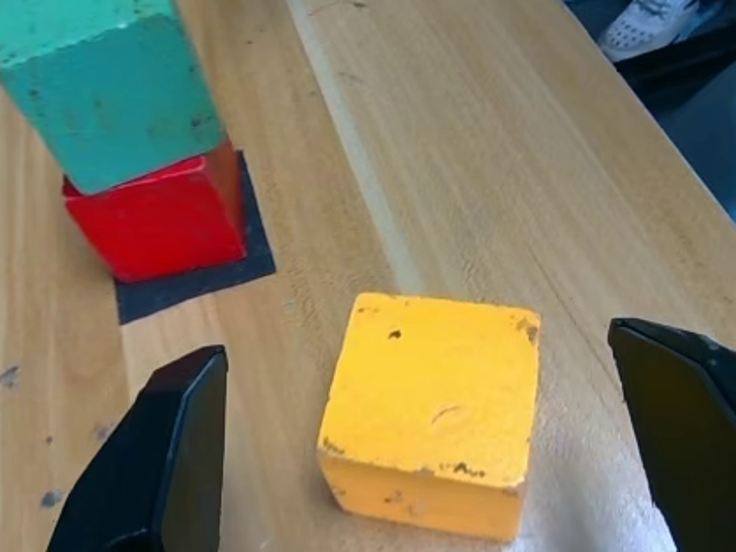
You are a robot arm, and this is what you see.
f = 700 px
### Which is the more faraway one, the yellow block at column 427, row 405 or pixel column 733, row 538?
yellow block at column 427, row 405

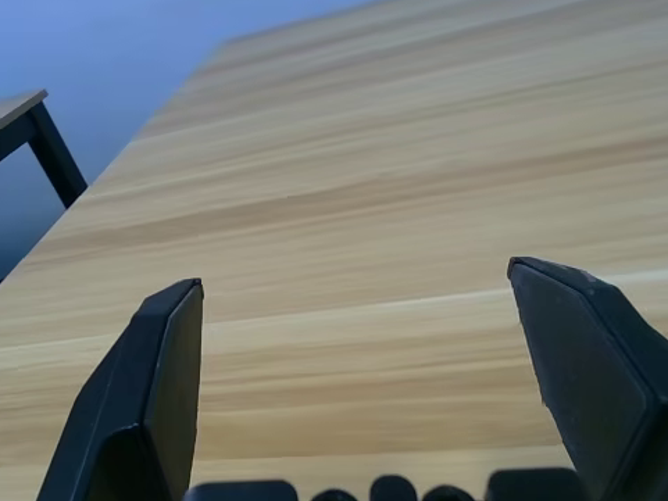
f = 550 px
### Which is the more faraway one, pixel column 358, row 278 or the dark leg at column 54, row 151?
dark leg at column 54, row 151

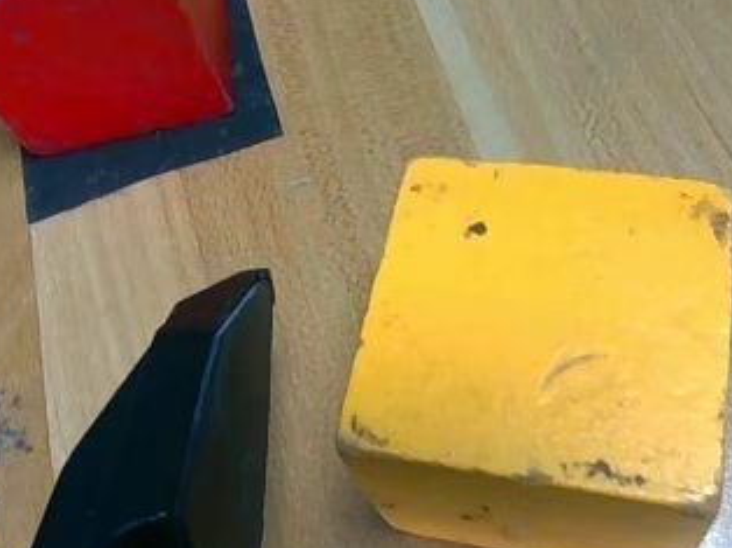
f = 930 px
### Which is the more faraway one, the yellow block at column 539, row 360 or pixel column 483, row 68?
pixel column 483, row 68

